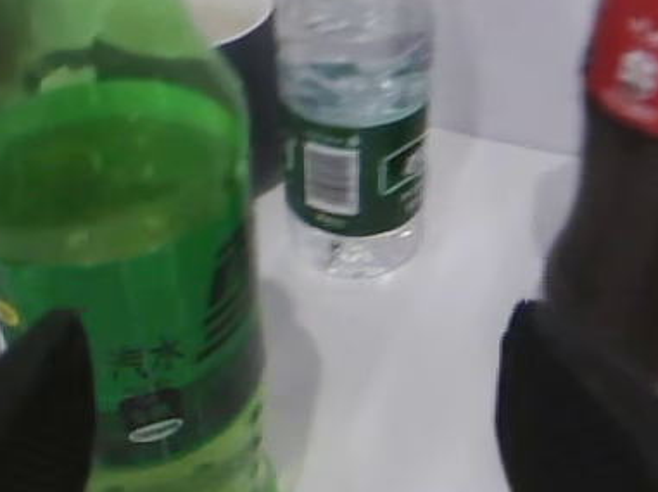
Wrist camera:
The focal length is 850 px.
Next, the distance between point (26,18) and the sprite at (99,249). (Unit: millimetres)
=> 38
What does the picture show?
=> A gripper's dark fingers are in front of a white surface holding a green drink bottle, a clear bottle with a green label, a dark bottle with a red label and a dark cup-like container.
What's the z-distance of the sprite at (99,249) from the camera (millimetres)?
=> 140
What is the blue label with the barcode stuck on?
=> The label with the barcode is dark green, not blue, and it's on a clear plastic bottle.
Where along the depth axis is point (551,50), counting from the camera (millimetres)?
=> 376
